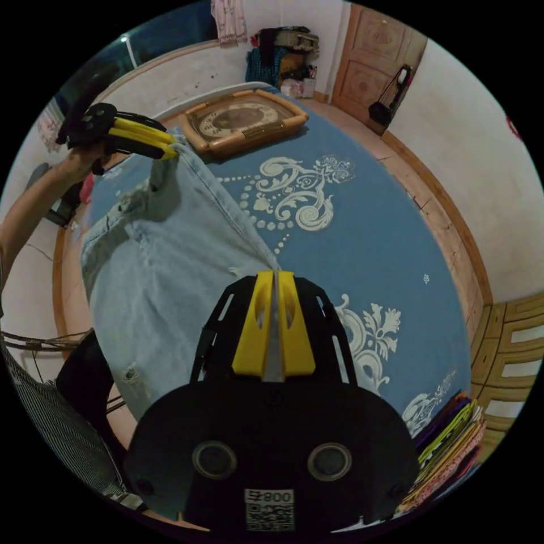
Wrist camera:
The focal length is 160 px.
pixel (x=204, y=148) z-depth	0.340 m
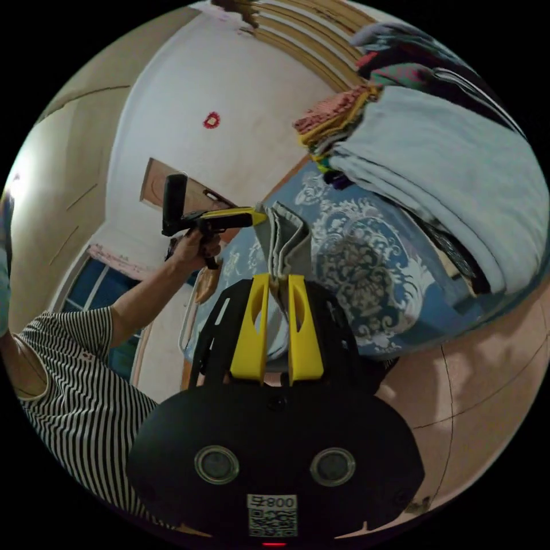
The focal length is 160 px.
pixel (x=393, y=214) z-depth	0.280 m
